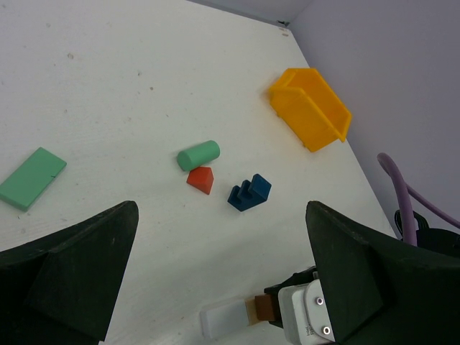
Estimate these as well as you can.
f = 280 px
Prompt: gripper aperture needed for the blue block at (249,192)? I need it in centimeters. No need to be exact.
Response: I'd say 4 cm.

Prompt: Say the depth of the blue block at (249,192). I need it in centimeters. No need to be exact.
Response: Maybe 40 cm.

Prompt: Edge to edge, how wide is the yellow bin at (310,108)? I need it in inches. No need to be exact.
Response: About 7 in across.

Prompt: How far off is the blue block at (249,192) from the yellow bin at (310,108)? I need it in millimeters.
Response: About 263 mm.

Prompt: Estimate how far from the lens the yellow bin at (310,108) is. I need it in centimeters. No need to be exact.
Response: Somewhere near 56 cm.

